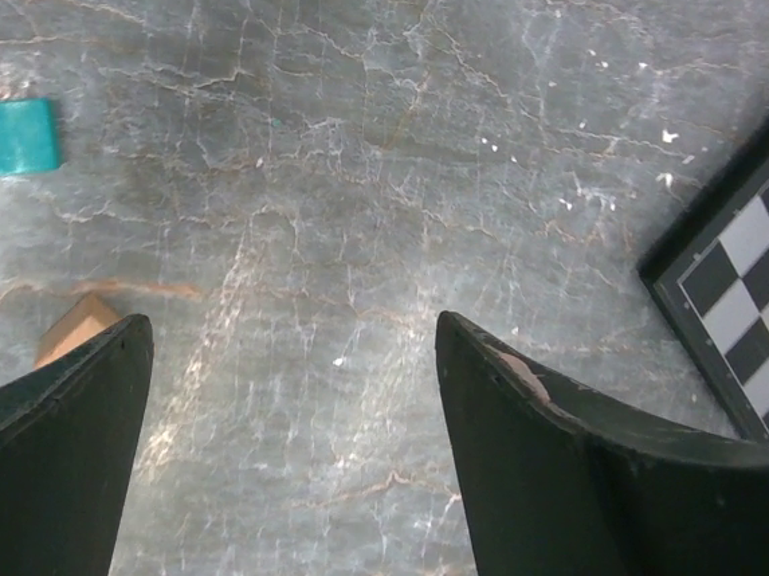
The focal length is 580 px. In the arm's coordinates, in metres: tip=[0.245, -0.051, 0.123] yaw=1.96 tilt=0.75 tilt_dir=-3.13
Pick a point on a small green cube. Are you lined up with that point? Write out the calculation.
Small green cube: pixel (15, 129)
Where the gripper would land, going straight down: (208, 249)
Error right in the picture ~ -0.070 m
Error up in the picture ~ 0.051 m
Picture right, in the arm's axes = (cos(yaw), sin(yaw)) = (cos(1.96), sin(1.96)) = (-0.379, 0.925)
Picture up, in the arm's axes = (-sin(yaw), cos(yaw)) = (-0.925, -0.379)
Move = error right * picture right + error up * picture up = -0.070 * (-0.379, 0.925) + 0.051 * (-0.925, -0.379) = (-0.021, -0.084) m
Target = tip + move = (0.245, -0.051) + (-0.021, -0.084) = (0.224, -0.135) m
Length of the move = sqrt((-0.021)**2 + (-0.084)**2) = 0.087 m
Lined up (within 0.02 m)? 0.087 >= 0.02, so no
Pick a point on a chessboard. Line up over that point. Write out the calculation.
Chessboard: pixel (750, 270)
Where the gripper would land, going straight down: (208, 249)
Error right in the picture ~ 0.322 m
Error up in the picture ~ -0.029 m
Picture right, in the arm's axes = (cos(yaw), sin(yaw)) = (cos(1.96), sin(1.96)) = (-0.379, 0.925)
Picture up, in the arm's axes = (-sin(yaw), cos(yaw)) = (-0.925, -0.379)
Move = error right * picture right + error up * picture up = 0.322 * (-0.379, 0.925) + (-0.029) * (-0.925, -0.379) = (-0.095, 0.309) m
Target = tip + move = (0.245, -0.051) + (-0.095, 0.309) = (0.150, 0.258) m
Length of the move = sqrt((-0.095)**2 + 0.309**2) = 0.323 m
Lined up before moving (within 0.02 m)? 0.323 >= 0.02, so no
